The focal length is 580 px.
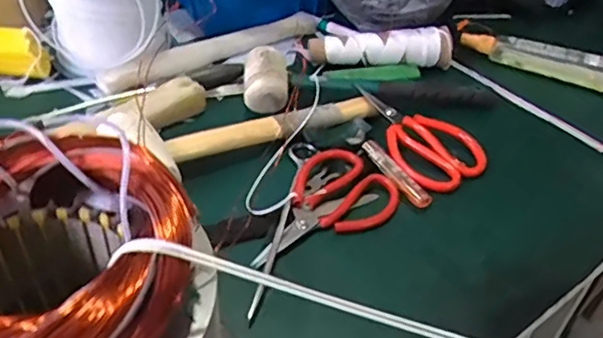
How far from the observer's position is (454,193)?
55.7cm

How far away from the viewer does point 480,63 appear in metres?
0.742

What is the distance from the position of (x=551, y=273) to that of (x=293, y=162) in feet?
0.845

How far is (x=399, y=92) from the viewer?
2.097 ft

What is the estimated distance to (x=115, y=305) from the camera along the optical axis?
23.0cm

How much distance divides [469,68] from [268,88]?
29.3cm

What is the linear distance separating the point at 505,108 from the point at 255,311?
0.391 meters

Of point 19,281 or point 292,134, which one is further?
point 292,134

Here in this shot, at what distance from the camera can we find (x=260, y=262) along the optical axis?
465 millimetres

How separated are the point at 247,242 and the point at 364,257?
103mm

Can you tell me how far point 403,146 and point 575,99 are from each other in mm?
277

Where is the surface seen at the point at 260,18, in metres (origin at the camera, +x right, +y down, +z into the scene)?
(-0.052, -0.193, 0.739)

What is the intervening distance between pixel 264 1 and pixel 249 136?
242 mm

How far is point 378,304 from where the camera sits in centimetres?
49.1

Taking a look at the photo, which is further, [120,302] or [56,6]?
[56,6]

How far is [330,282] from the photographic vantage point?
48.9 cm

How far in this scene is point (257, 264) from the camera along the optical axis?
0.464 m

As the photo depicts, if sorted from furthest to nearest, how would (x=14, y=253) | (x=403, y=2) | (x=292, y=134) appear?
(x=403, y=2) > (x=292, y=134) > (x=14, y=253)

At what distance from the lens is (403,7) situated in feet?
2.194

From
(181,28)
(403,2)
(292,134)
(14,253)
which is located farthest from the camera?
(181,28)

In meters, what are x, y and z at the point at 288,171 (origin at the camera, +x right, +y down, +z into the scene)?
(-0.013, 0.003, 0.571)

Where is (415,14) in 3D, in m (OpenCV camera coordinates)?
(0.134, -0.182, 0.676)

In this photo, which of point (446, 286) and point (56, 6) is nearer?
point (446, 286)
